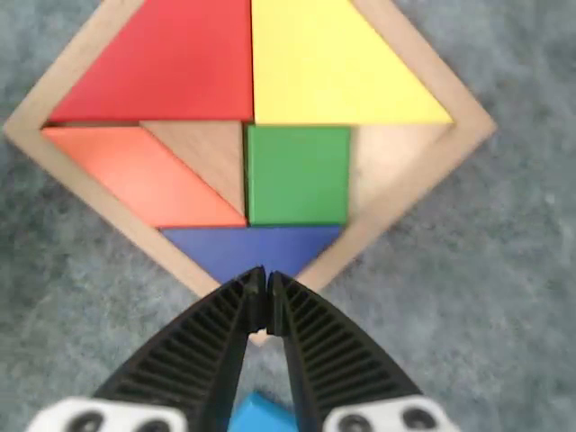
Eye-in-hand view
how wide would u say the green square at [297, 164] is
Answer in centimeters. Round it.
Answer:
4 centimetres
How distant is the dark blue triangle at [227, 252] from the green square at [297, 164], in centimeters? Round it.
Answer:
4 centimetres
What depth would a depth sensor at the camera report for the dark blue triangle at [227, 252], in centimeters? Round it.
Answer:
15 centimetres
